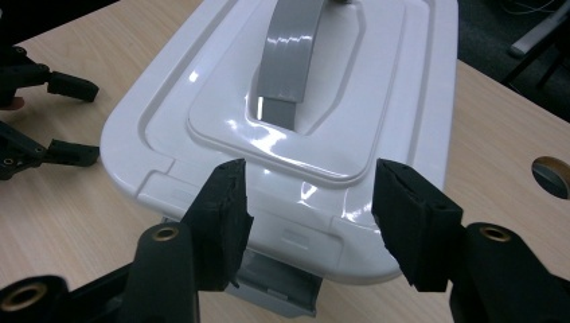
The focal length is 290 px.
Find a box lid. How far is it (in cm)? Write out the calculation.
Position in the image: (202, 101)
Edges: (101, 142), (448, 142)
Size in pixels = 448 - 101 = 347 px
True size ~ 16.9 cm
Distance from the camera = focal length * true size / size in pixels = 290 * 16.9 / 347 = 14.1 cm
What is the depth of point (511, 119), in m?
0.335
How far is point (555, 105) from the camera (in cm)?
121.1
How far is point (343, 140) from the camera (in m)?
0.146
